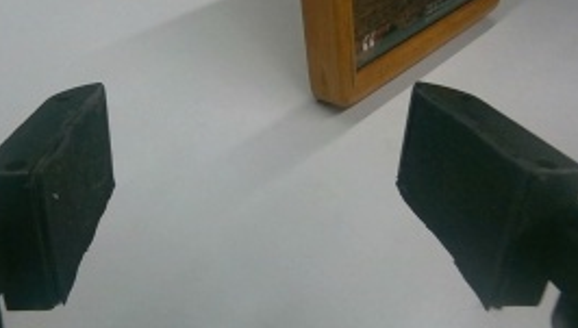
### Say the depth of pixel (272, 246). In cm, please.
I'd say 18.5 cm.

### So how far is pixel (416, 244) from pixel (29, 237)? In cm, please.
approx 16.1 cm

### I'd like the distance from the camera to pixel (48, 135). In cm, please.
That's 7.7 cm.

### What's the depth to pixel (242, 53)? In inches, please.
Its depth is about 10.1 in.

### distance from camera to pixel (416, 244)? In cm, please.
About 20.1 cm from the camera.

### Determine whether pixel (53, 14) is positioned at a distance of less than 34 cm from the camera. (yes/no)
yes

